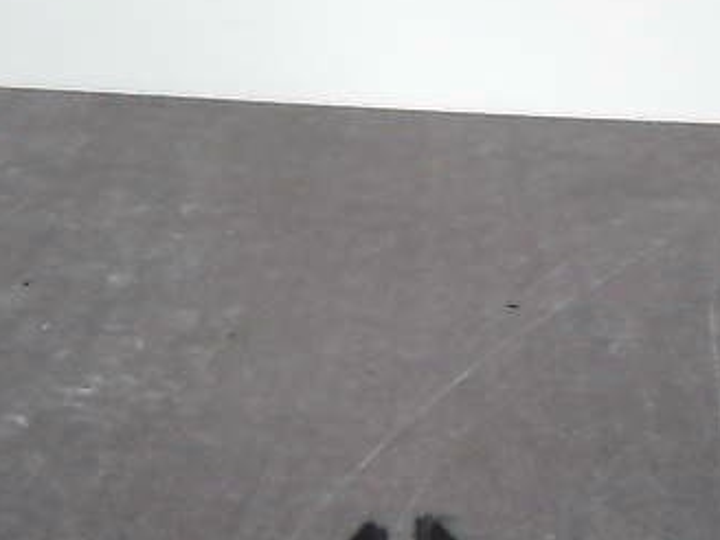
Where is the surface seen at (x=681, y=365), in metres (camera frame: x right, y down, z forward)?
(0.139, 0.041, 0.423)

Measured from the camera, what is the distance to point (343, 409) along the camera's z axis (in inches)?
15.14

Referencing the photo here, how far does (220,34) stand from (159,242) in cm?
24.8

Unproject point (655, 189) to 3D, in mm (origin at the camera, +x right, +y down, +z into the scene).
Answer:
(182, -49, 608)

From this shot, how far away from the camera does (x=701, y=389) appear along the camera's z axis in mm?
407

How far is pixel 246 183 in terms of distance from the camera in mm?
586

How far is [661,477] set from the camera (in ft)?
1.16

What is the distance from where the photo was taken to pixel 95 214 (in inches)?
21.20

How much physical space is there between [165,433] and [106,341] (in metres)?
0.07

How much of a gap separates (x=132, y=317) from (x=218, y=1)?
1.075 ft

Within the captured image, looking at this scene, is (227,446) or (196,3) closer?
(227,446)

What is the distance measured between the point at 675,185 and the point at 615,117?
4.97 inches

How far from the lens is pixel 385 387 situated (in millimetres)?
398

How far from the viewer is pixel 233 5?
2.292ft

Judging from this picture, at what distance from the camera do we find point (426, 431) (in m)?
0.37

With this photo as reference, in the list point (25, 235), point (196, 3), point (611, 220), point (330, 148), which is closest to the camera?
point (25, 235)

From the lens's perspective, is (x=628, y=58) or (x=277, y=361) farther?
(x=628, y=58)

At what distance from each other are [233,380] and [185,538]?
0.09 metres

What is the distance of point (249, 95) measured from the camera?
0.73 metres

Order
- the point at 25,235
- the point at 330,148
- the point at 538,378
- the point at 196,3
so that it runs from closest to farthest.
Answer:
the point at 538,378
the point at 25,235
the point at 330,148
the point at 196,3

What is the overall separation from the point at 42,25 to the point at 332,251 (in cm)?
32.8

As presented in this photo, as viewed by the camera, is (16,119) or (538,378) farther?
(16,119)

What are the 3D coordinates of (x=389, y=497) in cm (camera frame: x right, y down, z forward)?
(1.0, 7.8, 33.9)
